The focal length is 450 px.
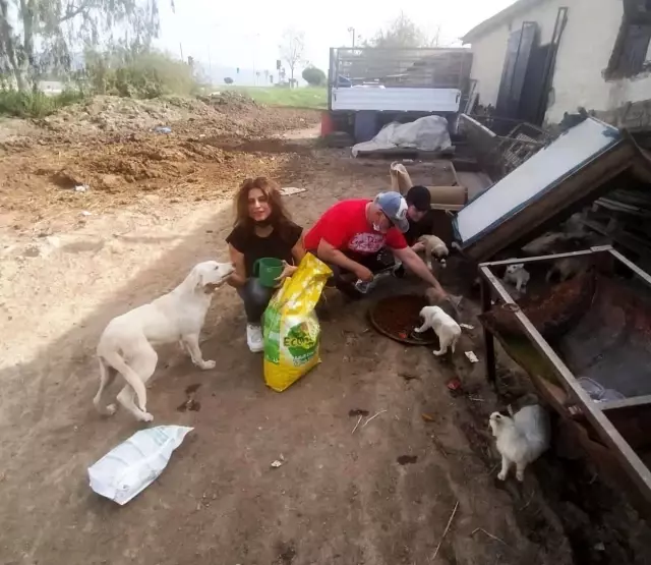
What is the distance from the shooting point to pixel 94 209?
22.4ft

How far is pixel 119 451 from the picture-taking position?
2.46 m

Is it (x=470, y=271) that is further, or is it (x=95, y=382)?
(x=470, y=271)

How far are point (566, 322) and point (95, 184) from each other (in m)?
7.81

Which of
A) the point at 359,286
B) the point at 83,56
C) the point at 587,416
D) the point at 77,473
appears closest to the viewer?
the point at 587,416

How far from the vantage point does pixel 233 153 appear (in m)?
11.1

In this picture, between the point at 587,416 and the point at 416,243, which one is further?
the point at 416,243

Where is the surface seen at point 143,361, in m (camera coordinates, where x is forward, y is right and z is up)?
(2.71, -1.09, -0.48)

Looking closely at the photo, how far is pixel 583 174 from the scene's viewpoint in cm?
307

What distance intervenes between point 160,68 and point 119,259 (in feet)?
52.7

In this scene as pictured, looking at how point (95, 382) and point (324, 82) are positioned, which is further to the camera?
point (324, 82)

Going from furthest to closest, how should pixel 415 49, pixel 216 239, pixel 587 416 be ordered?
pixel 415 49
pixel 216 239
pixel 587 416

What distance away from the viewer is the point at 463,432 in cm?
276

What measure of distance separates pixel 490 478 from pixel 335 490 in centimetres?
84

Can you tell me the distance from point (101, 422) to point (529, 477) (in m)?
2.54

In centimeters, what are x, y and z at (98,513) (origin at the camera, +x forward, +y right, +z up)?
(229, -115, -117)

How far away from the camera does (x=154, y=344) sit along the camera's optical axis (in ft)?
9.46

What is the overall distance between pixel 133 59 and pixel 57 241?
1525 cm

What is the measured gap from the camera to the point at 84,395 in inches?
123

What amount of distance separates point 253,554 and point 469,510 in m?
1.08

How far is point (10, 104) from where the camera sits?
13453mm

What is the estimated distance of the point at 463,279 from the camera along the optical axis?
14.7 feet

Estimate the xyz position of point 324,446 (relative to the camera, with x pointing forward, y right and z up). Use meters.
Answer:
(2.68, 0.00, -0.97)
